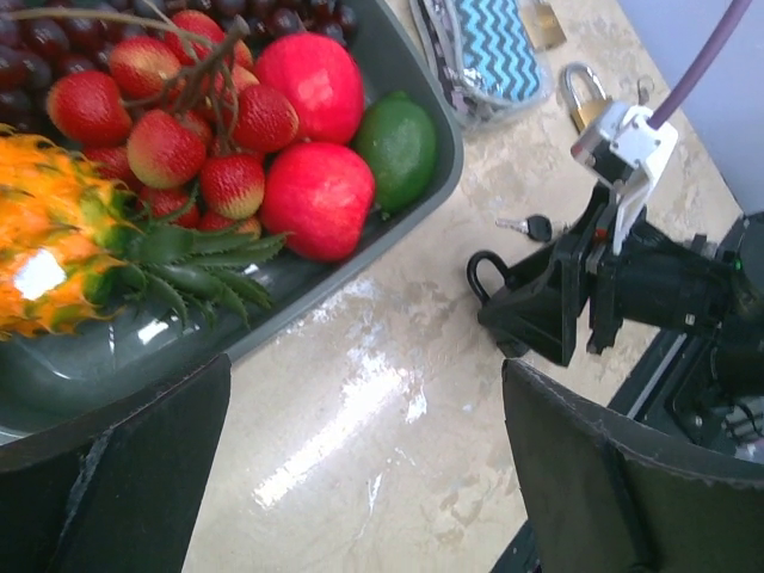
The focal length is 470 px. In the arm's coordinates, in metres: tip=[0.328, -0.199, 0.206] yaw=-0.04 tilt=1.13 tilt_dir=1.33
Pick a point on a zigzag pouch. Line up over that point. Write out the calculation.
Zigzag pouch: pixel (484, 62)
Going straight down, the gripper lands at: (264, 387)
Gap right in the picture ~ 0.153 m
Gap up in the picture ~ 0.267 m
Picture right, in the arm's axes = (cos(yaw), sin(yaw)) = (cos(-0.04), sin(-0.04)) = (0.999, -0.040)
Picture up, in the arm's axes = (-sin(yaw), cos(yaw)) = (0.040, 0.999)
Move = gap right * picture right + gap up * picture up = 0.153 * (0.999, -0.040) + 0.267 * (0.040, 0.999) = (0.164, 0.261) m
New position = tip + move = (0.328, -0.199) + (0.164, 0.261) = (0.492, 0.062) m
Distance to move = sqrt(0.164**2 + 0.261**2) = 0.308 m
Lined up before the move (within 0.02 m)? 0.308 >= 0.02, so no
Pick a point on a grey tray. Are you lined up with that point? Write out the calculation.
Grey tray: pixel (56, 379)
Going straight down, the gripper lands at: (264, 387)
Gap right in the picture ~ -0.119 m
Gap up in the picture ~ 0.002 m
Picture right, in the arm's axes = (cos(yaw), sin(yaw)) = (cos(-0.04), sin(-0.04)) = (0.999, -0.040)
Picture up, in the arm's axes = (-sin(yaw), cos(yaw)) = (0.040, 0.999)
Move = gap right * picture right + gap up * picture up = -0.119 * (0.999, -0.040) + 0.002 * (0.040, 0.999) = (-0.119, 0.007) m
New position = tip + move = (0.328, -0.199) + (-0.119, 0.007) = (0.209, -0.192) m
Distance to move = sqrt((-0.119)**2 + 0.007**2) = 0.119 m
Lined up (within 0.02 m)? 0.119 >= 0.02, so no
